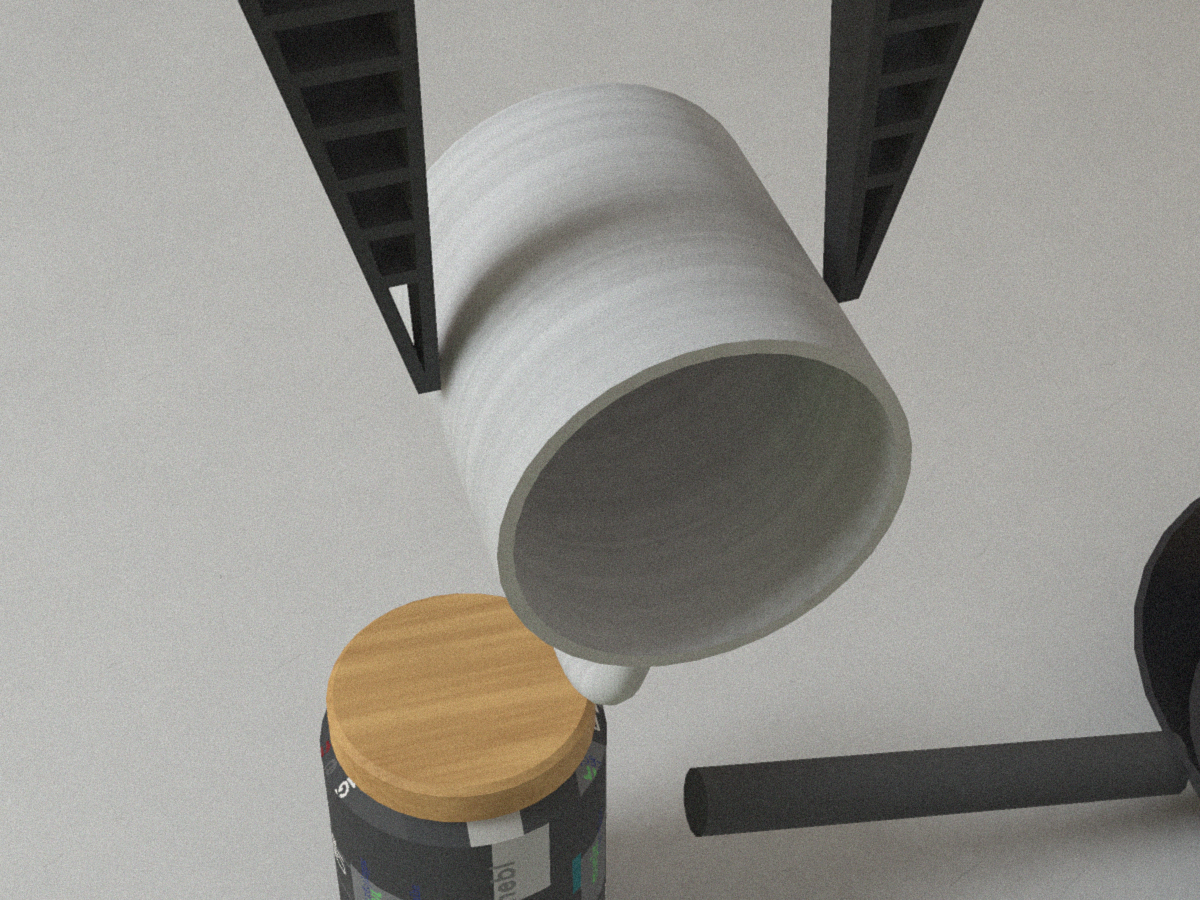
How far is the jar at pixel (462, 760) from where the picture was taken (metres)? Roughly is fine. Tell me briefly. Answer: Around 0.58 metres.
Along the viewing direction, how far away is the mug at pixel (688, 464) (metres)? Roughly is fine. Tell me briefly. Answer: About 0.44 metres.
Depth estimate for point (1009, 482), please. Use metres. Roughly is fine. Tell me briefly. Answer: 0.87 metres from the camera.
